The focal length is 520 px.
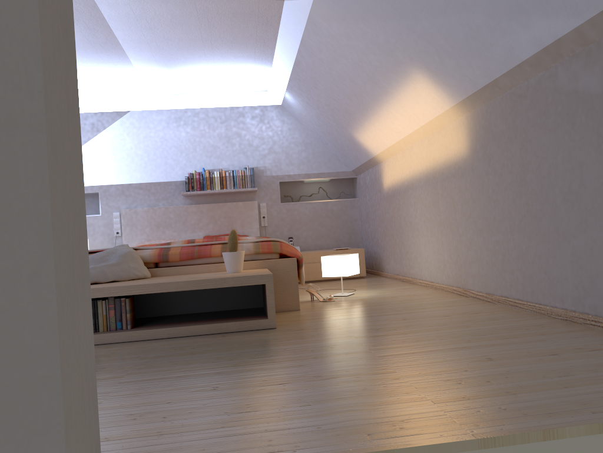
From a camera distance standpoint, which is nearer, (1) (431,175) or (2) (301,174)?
(1) (431,175)

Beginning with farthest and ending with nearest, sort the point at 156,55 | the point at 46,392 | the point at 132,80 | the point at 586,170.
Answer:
the point at 132,80 → the point at 156,55 → the point at 586,170 → the point at 46,392

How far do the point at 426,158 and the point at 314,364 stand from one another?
269cm

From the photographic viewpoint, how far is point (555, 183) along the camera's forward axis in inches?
102

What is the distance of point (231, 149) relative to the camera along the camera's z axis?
21.6 feet

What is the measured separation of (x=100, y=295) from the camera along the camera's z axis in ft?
9.21

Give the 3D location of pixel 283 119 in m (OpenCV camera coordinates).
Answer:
(-0.23, -1.36, 6.66)

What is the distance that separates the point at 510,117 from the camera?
2.95m

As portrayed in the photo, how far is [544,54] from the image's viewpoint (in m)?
2.52

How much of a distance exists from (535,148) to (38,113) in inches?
97.7

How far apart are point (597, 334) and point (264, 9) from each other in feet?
11.3

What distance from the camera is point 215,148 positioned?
258 inches

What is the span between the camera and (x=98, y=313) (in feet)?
9.45

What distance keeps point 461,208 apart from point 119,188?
4.33 meters

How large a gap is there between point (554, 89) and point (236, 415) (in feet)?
6.99

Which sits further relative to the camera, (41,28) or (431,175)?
(431,175)

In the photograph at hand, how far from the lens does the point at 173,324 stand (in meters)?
2.98

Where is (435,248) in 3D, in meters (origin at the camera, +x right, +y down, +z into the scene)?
(1.08, 0.17, 4.22)

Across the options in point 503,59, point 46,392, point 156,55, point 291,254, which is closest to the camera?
point 46,392

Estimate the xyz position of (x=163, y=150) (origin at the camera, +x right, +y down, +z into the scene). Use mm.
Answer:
(-1712, -945, 6473)

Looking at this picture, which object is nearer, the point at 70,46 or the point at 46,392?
the point at 46,392

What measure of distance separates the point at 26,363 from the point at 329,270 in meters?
3.37

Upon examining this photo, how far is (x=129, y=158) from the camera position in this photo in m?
6.42
